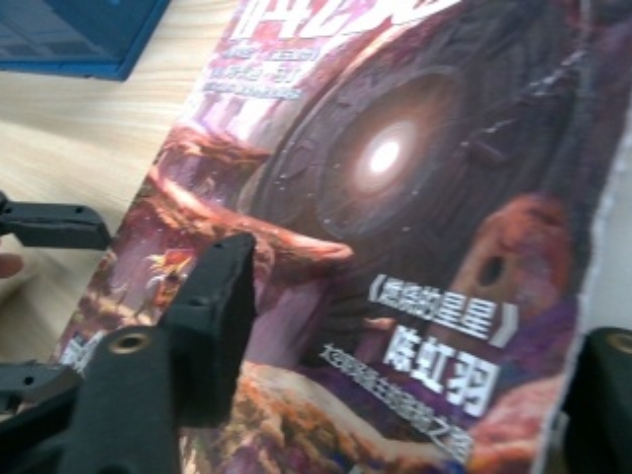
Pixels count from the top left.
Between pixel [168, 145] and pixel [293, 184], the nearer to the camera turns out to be pixel [293, 184].
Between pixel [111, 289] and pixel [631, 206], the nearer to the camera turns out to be pixel [631, 206].
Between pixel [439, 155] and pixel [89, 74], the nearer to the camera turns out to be pixel [439, 155].
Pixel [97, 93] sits 0.252 meters from the camera.
